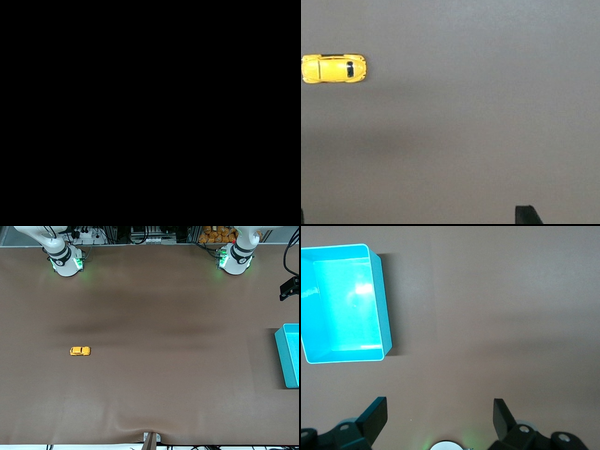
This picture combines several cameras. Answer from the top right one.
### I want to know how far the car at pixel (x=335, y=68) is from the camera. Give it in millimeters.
It's about 556 millimeters away.

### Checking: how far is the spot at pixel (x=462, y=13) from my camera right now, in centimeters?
58 centimeters, roughly.

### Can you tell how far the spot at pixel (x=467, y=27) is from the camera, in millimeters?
Looks like 585 millimeters.

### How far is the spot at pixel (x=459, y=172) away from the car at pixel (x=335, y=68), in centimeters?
It's about 28 centimeters.

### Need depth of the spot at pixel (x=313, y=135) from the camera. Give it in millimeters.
The depth is 614 millimeters.

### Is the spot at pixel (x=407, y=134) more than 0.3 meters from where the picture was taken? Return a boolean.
True

